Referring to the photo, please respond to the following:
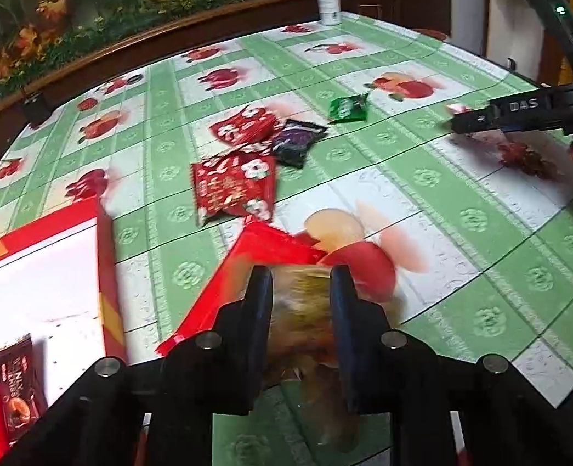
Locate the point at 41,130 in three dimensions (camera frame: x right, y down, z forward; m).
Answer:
(-0.488, -0.182, 0.516)

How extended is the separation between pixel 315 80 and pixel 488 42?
1162mm

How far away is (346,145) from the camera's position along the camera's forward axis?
1.015 feet

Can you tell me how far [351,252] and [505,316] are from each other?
11.0cm

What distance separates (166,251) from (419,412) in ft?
0.747

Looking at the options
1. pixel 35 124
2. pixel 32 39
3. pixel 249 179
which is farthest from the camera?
pixel 32 39

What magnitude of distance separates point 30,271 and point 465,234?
363 mm

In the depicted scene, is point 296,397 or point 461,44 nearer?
point 296,397

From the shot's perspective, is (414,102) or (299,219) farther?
(414,102)

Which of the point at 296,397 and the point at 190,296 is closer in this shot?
the point at 296,397

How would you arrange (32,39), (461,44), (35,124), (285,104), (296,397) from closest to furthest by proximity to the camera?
1. (296,397)
2. (285,104)
3. (35,124)
4. (32,39)
5. (461,44)

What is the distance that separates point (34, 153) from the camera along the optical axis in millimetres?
441

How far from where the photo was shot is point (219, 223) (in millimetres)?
263

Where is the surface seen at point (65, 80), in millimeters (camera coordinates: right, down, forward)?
(-888, -565, 1028)

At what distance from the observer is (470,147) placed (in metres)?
0.278

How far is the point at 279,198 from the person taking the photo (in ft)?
0.893

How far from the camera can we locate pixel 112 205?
0.303 meters

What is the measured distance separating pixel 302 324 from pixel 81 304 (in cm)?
17.4

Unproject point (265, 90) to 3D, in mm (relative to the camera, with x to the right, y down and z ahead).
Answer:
(-30, -191, 428)

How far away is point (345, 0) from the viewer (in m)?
1.269

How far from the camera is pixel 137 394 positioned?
0.233ft

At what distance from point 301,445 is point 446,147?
0.885ft

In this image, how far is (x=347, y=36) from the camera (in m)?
0.565
